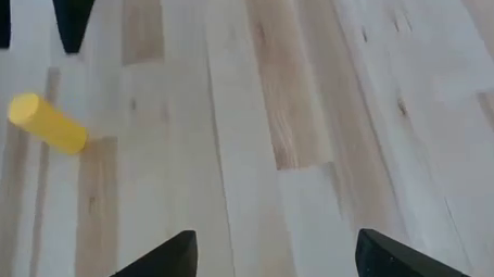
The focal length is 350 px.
1. Compute the x-y correction (tool frame, no approach) needed to point the gripper at the cylinder at pixel (47, 125). No need to be exact. Use a full sentence.
Pointing the fingers straight at the cylinder at pixel (47, 125) calls for a shift of 0.17 m to the left and 0.00 m up.
2. In the approach direction, what's the distance between the fingertips and the cylinder at pixel (47, 125)? No need to be exact. Use a full sentence.
Depth-wise, along the approach, the cylinder at pixel (47, 125) lies in front of the fingers by 0.19 m.
